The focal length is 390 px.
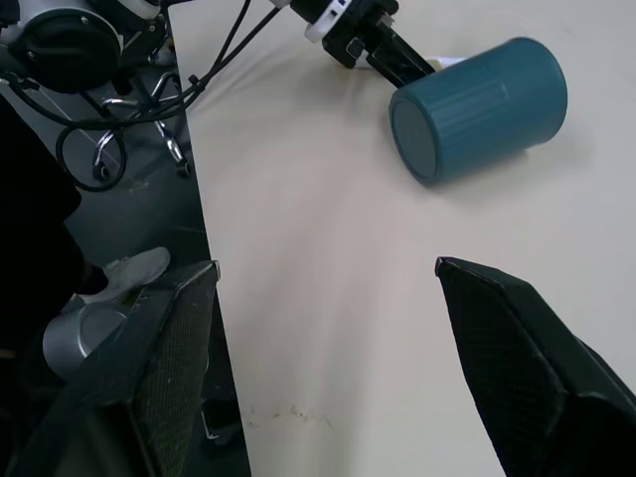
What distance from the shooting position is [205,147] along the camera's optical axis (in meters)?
0.346

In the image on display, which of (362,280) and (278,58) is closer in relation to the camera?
(362,280)

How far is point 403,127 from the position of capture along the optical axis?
0.936 ft

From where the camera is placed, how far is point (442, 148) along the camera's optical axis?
25.0 centimetres

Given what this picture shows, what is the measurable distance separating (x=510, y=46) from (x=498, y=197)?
102 mm

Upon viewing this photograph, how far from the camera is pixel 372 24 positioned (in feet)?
0.975

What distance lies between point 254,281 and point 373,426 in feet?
0.383

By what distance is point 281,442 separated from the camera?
21.0 cm

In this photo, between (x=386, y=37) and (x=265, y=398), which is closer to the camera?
(x=265, y=398)

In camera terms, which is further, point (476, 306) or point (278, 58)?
point (278, 58)

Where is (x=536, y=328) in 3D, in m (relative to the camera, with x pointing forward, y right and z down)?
(0.065, 0.038, 0.015)

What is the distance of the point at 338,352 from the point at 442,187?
0.147 meters

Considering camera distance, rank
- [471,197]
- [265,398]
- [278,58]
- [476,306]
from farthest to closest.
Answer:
[278,58]
[471,197]
[265,398]
[476,306]

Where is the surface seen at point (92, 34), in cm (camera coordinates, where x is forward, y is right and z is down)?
(27.0, -15.3, -14.3)

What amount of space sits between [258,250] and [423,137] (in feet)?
0.454

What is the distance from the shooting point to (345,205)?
293mm

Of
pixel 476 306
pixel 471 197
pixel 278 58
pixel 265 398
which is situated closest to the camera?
pixel 476 306

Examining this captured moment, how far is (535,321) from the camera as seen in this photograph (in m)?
0.066

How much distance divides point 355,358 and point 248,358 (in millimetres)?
64

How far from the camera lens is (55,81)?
279mm

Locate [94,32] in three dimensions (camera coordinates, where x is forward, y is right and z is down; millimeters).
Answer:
(270, -151, -144)

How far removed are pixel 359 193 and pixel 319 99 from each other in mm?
115

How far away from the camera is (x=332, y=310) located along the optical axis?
0.249 m
